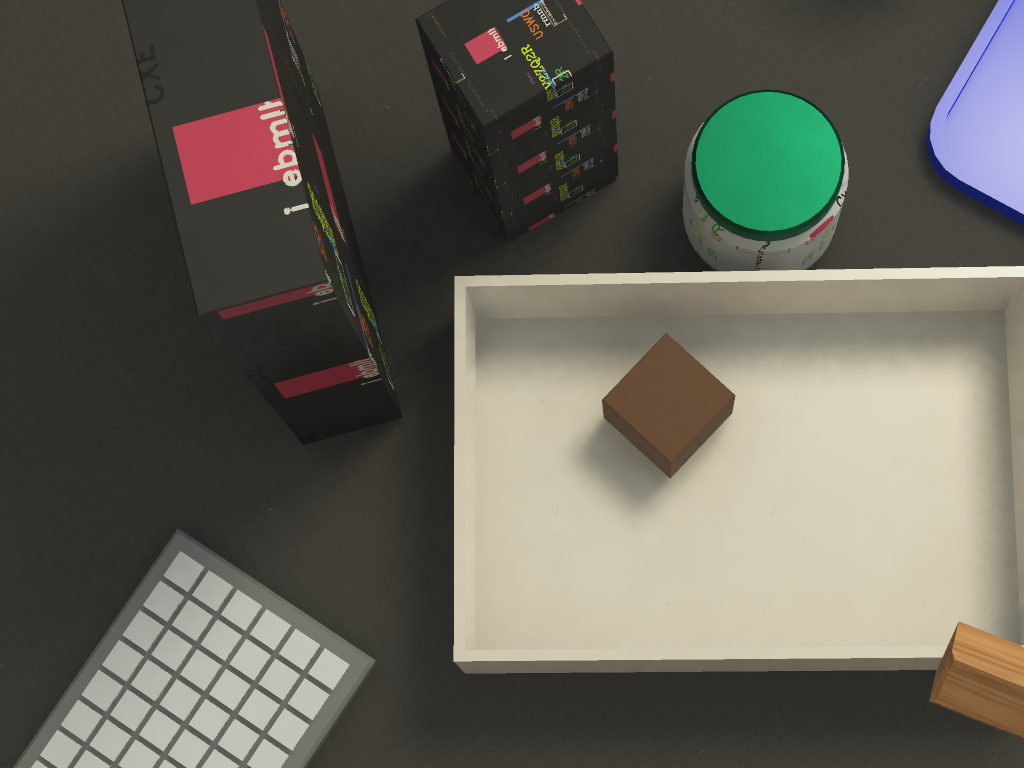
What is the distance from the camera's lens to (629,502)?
122.5 centimetres

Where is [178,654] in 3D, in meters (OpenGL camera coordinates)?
(-0.178, -0.144, -1.208)

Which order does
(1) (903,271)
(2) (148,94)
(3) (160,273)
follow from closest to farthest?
(2) (148,94), (1) (903,271), (3) (160,273)

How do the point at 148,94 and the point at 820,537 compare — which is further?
the point at 820,537

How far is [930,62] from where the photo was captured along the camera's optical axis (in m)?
1.269

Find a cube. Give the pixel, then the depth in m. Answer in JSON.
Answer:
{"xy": [668, 405], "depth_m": 1.185}

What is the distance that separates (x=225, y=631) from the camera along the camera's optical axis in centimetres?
120.9

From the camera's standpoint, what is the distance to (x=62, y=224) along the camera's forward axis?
128.0cm

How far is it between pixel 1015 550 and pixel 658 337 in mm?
222

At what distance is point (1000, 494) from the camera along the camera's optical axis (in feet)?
3.984

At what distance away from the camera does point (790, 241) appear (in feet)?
3.849

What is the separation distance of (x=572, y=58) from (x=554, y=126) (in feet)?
0.193

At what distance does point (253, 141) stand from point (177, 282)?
0.315m

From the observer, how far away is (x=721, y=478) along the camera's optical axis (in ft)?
4.019

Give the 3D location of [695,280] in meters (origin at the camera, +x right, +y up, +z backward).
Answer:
(0.095, 0.054, -1.174)

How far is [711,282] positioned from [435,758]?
291 millimetres

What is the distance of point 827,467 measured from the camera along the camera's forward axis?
122.3cm

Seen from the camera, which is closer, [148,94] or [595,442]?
[148,94]
